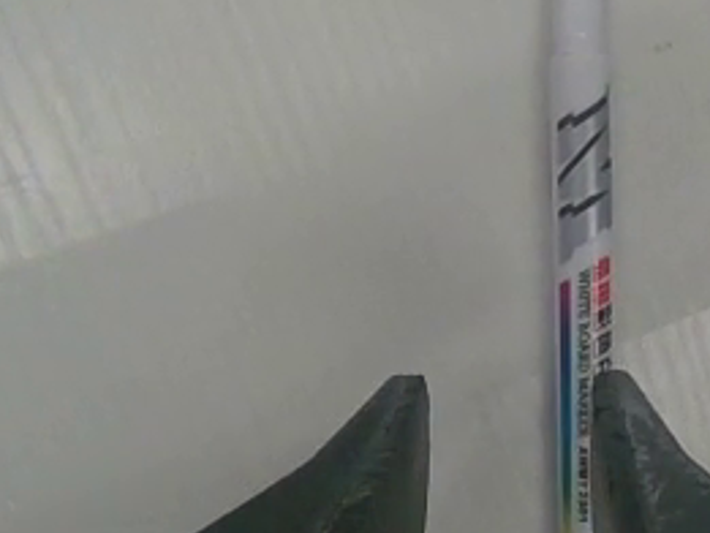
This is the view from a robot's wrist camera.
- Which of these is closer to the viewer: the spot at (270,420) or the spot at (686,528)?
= spot at (686,528)
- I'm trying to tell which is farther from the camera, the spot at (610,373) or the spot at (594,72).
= spot at (594,72)
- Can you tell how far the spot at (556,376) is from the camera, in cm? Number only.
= 18.0
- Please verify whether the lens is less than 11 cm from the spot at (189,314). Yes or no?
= no
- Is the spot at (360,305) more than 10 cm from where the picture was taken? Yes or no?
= yes
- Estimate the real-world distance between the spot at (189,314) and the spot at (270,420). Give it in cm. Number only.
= 2.2
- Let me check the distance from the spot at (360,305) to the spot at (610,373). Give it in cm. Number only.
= 5.2
